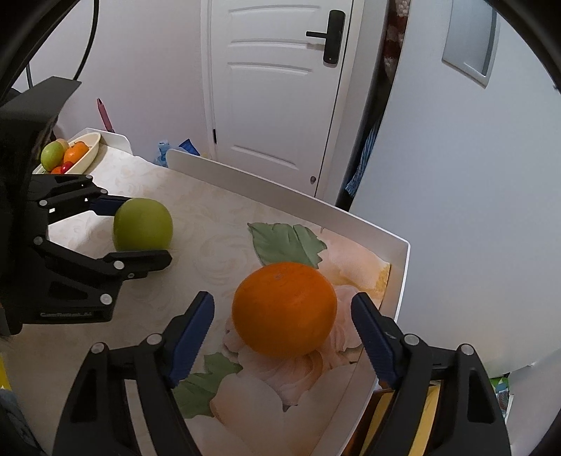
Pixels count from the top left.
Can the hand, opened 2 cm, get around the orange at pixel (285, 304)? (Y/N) N.
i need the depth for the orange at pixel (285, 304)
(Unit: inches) Looks like 3.9 in.
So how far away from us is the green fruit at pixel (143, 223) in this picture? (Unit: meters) Close to 0.130 m.
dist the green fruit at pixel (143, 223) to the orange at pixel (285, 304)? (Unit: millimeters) The distance is about 113 mm.
